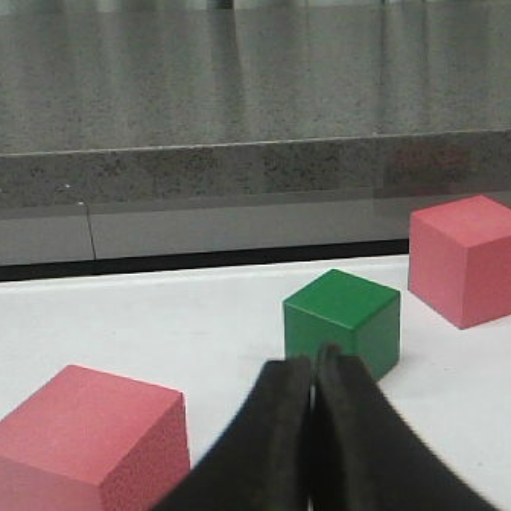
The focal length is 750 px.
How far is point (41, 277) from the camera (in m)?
0.540
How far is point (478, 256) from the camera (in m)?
0.448
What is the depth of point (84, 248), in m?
0.536
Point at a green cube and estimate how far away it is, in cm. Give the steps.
Location: (342, 309)
Endpoints: (283, 304), (399, 336)
Size in the image = sqrt((399 - 283)^2 + (336 - 304)^2) = 120 px
True size ≈ 6.8 cm
Distance = focal length * true size / size in the image = 750 * 6.8 / 120 = 42.5 cm
